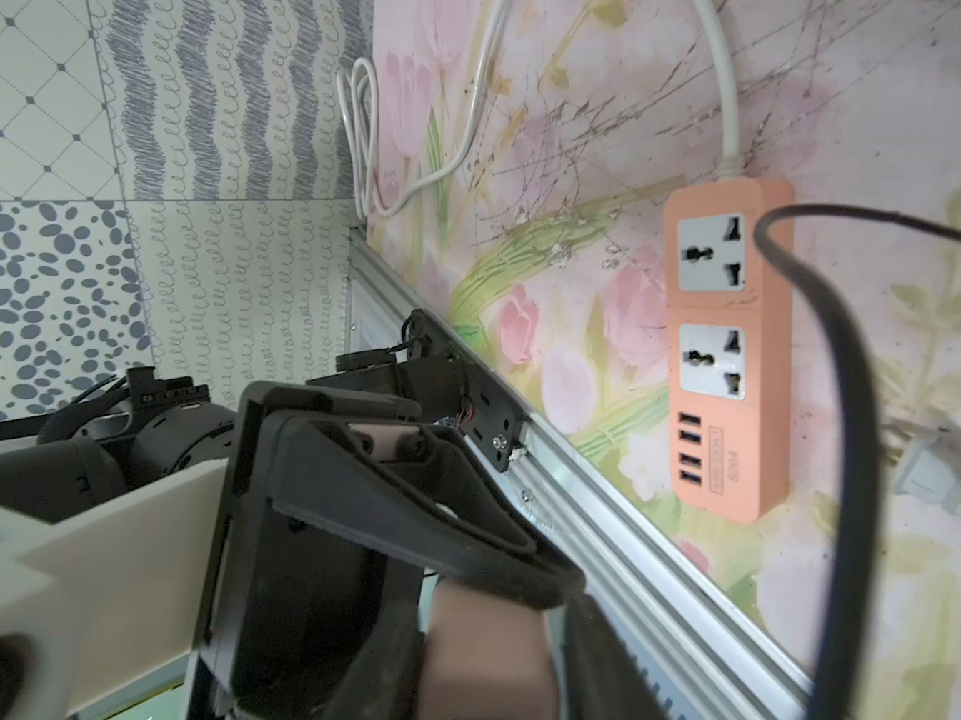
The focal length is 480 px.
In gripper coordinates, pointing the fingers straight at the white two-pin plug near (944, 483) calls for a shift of 177 mm right and 39 mm down.
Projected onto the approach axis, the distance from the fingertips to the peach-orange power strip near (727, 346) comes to 151 mm.
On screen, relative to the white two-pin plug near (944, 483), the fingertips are lower.
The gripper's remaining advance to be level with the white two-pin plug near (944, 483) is 84 mm.
